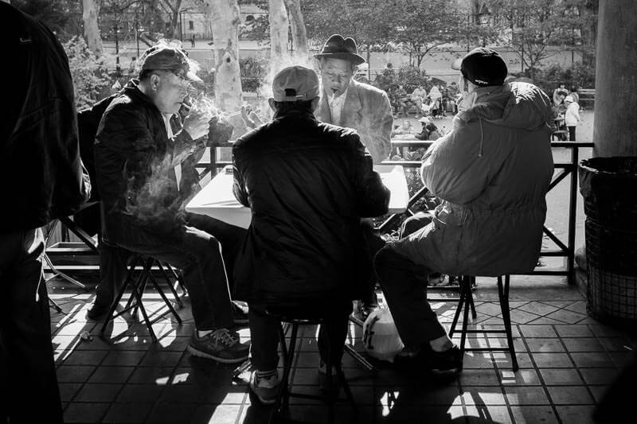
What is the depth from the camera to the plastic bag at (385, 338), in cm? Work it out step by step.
Edges: (382, 307), (382, 360)
Physical size across the line of sight: about 31.8 cm
Size in the image = 360 - 307 = 53 px
Focal length: about 740 px
Depth = focal length * physical size / size in the image = 740 * 31.8 / 53 = 444.0 cm
